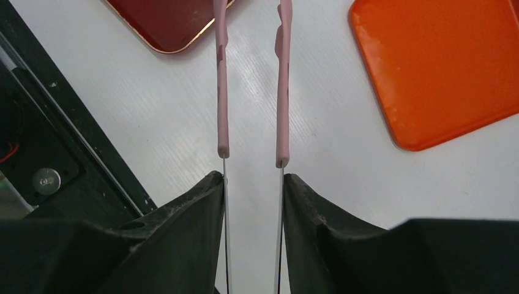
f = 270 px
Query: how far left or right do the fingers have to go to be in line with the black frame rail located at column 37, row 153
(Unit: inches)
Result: left: 9.5 in
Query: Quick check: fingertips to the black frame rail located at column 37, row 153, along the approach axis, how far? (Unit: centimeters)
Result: 9.5 cm
